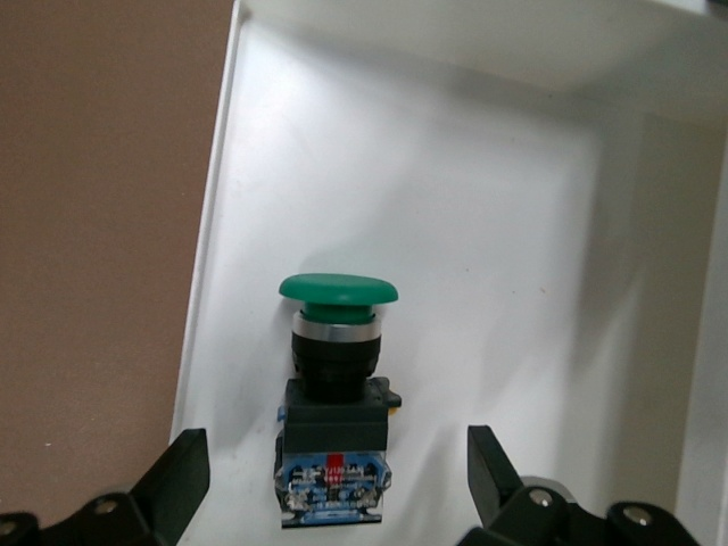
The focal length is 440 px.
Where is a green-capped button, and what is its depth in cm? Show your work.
Location: (334, 298)
Endpoints: (285, 296), (390, 302)
Size in the image = √((390 − 285)² + (302 − 296)²) = 105 px
True size ≈ 3.3 cm
Depth = focal length × true size ÷ size in the image = 440 × 3.3 ÷ 105 = 13.8 cm
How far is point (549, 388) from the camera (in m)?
0.186
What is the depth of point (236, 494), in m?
0.166
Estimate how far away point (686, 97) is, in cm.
17.1
